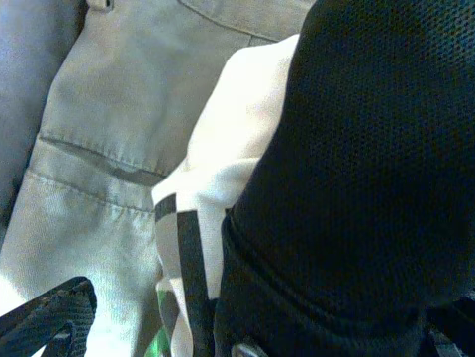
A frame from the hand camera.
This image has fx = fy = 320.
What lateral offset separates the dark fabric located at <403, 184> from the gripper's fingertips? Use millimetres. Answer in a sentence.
The sideways correction needed to align the end effector with the dark fabric located at <403, 184> is 28 millimetres right.

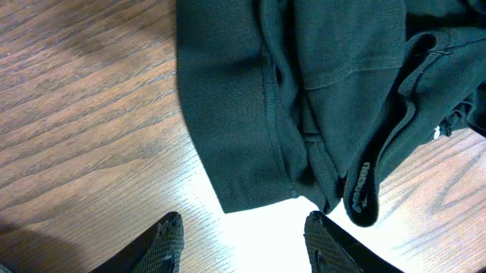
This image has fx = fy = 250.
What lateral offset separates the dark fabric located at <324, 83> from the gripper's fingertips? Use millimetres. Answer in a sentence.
The sideways correction needed to align the end effector with the dark fabric located at <324, 83> is 53 millimetres right.

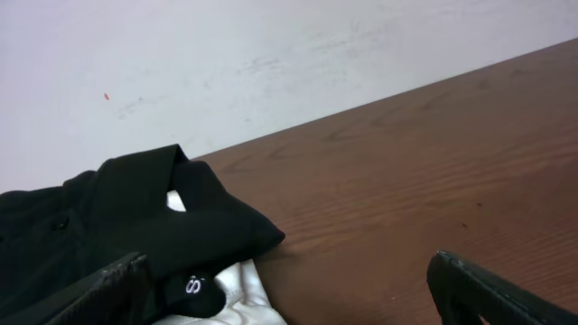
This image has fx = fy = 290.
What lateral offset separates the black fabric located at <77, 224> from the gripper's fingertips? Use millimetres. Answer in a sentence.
The sideways correction needed to align the end effector with the black fabric located at <77, 224> is 155 millimetres left.

